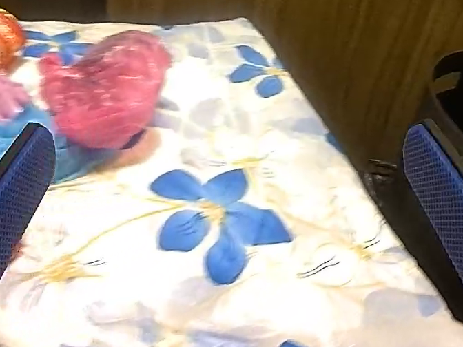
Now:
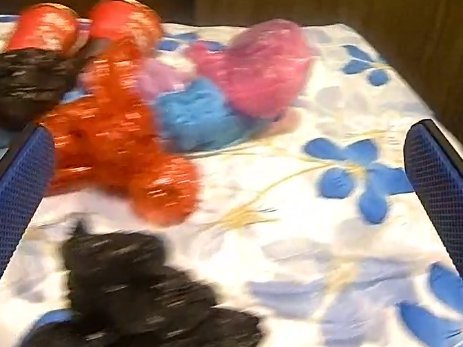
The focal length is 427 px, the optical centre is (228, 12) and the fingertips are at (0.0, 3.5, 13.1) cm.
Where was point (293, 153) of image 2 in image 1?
[138, 191]
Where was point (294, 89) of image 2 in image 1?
[141, 116]
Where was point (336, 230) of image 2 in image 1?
[172, 292]
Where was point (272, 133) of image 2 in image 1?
[119, 164]
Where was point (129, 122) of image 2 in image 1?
out of view
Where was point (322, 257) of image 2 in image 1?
[149, 324]
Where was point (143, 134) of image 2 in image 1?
out of view
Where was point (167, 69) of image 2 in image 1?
[12, 87]
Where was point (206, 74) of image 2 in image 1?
[44, 97]
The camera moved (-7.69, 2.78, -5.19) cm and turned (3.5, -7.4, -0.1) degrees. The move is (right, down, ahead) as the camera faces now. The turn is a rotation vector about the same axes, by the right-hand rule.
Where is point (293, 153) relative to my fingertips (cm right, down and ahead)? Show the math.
Match in image 1: (138, 191)
Lens distortion: too large to triangulate
Depth by eye ≈ 31.7 cm
Right of the camera ≈ 5.1 cm
Down from the camera ≈ 11.0 cm
From the fingertips = (right, down, depth) - fingertips = (5.1, 11.0, 31.7) - (0.0, 3.5, 13.1) = (5.1, 7.5, 18.6) cm
Between the fingers? no
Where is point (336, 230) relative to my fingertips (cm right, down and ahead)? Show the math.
Match in image 1: (172, 292)
Lens distortion: too large to triangulate
Depth by eye ≈ 24.7 cm
Right of the camera ≈ 7.1 cm
Down from the camera ≈ 14.3 cm
From the fingertips = (right, down, depth) - fingertips = (7.1, 14.3, 24.7) - (0.0, 3.5, 13.1) = (7.1, 10.8, 11.6) cm
Between the fingers? no
